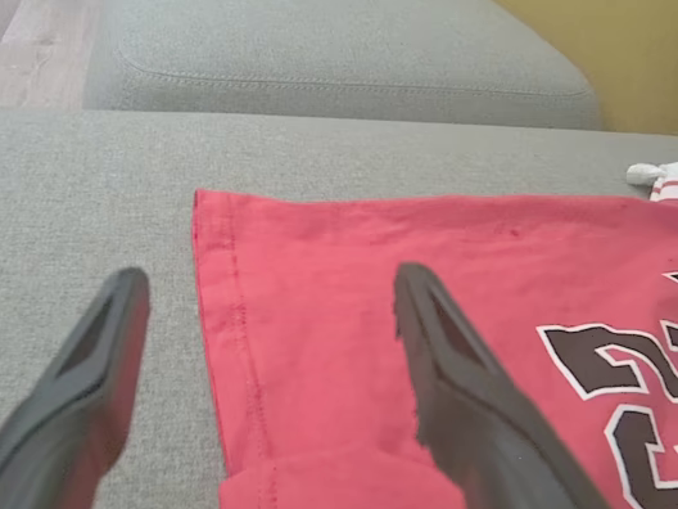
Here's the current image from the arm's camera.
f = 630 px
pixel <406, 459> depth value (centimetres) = 22.4
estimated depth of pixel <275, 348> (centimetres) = 25.3
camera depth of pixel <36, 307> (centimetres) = 25.1
